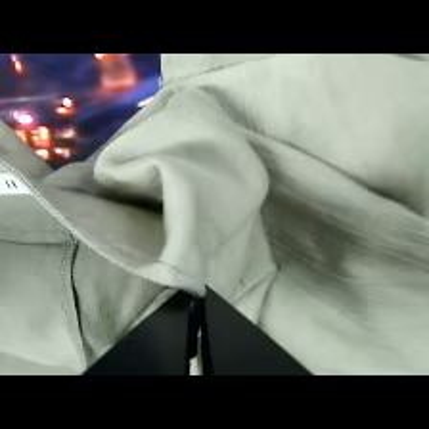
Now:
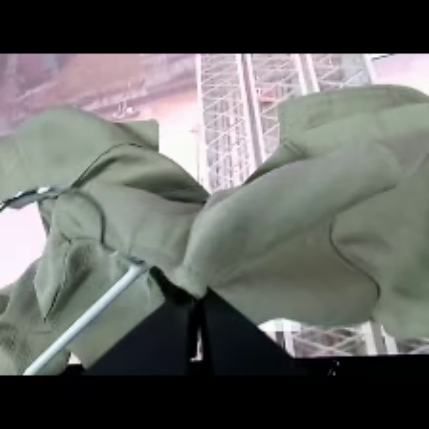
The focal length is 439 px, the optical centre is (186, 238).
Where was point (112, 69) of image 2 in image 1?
out of view
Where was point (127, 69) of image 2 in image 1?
out of view
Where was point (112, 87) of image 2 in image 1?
out of view
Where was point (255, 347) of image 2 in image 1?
on the gripper
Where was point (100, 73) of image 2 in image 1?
out of view
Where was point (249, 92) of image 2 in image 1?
out of view
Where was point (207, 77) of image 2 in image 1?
out of view
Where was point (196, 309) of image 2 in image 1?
on the gripper
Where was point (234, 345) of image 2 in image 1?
on the gripper
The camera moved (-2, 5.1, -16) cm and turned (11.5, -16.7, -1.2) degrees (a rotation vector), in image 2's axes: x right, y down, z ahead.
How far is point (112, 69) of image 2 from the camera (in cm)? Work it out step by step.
Match in image 1: out of view, so can't triangulate
Depth ≈ 51.4 cm
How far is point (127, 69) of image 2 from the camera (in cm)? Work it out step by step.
Match in image 1: out of view, so can't triangulate
Depth ≈ 50.6 cm
